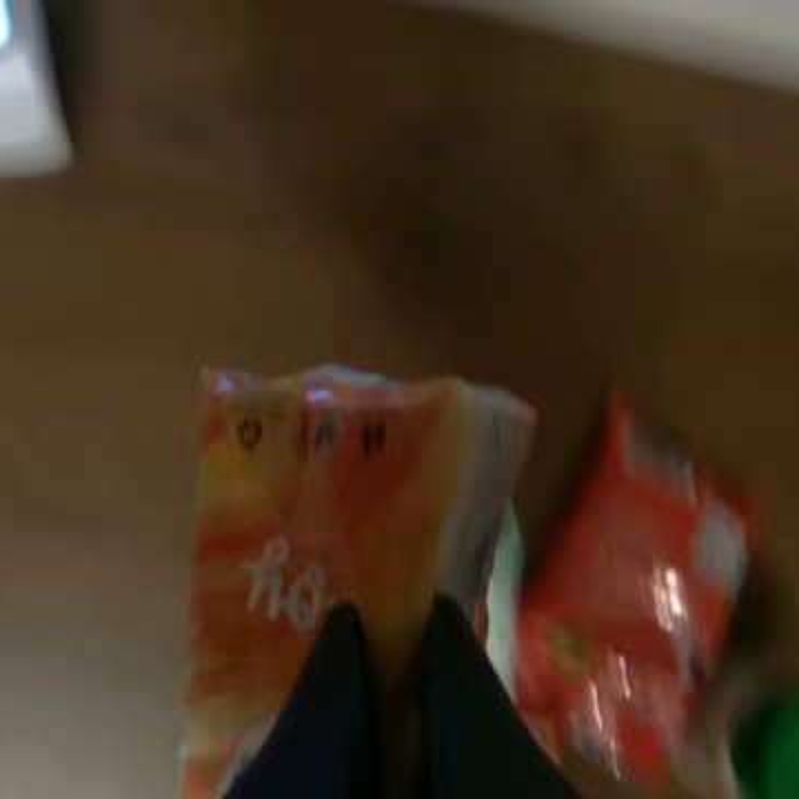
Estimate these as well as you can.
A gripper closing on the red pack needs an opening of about 10.3 cm.
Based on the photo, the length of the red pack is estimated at 16.1 cm.
